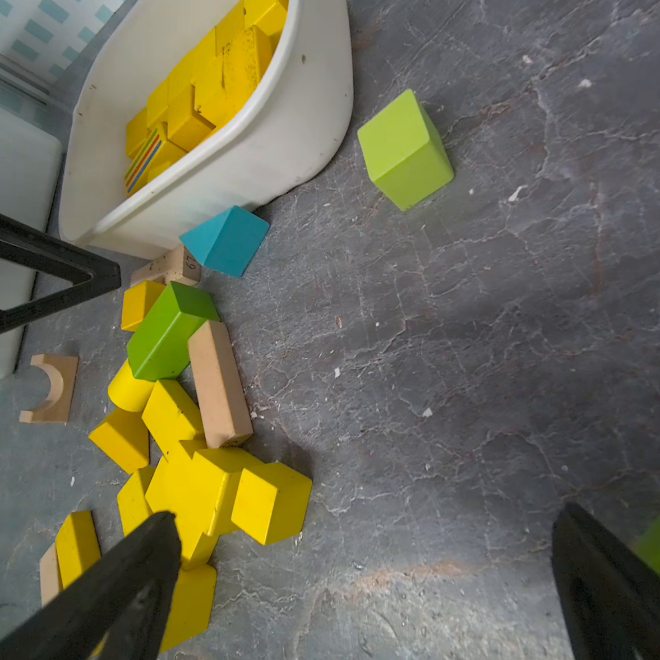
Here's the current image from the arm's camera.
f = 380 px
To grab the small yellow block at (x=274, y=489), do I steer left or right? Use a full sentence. Aligning the TCP with the small yellow block at (x=274, y=489) requires a shift to the left.
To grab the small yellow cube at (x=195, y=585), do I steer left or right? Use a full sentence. Aligning the TCP with the small yellow cube at (x=195, y=585) requires a shift to the left.
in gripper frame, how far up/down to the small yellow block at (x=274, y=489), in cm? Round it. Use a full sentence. The TCP, moving up or down in the tool frame to center on the small yellow block at (x=274, y=489), needs to go 5 centimetres down.
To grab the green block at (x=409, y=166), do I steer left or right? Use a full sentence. Aligning the TCP with the green block at (x=409, y=166) requires a shift to the right.
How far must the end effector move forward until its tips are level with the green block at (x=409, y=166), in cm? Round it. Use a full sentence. The fingertips would draw even with the green block at (x=409, y=166) after a forward move of 11 centimetres.
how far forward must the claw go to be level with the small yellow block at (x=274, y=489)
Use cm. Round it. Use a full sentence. The forward distance from the fingertips along the gripper's pointing direction to the small yellow block at (x=274, y=489) is 6 centimetres.
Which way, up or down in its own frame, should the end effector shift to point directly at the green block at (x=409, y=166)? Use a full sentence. In the tool frame, the vertical direction toward the green block at (x=409, y=166) is up.
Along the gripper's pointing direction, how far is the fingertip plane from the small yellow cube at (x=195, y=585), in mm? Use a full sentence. Ignoring sideways offset, the small yellow cube at (x=195, y=585) is ahead of the fingertips along the approach axis by 62 millimetres.
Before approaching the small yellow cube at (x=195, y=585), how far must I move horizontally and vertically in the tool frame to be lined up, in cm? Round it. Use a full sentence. The alignment correction needed for the small yellow cube at (x=195, y=585) in gripper coordinates is 9 centimetres left and 12 centimetres down.
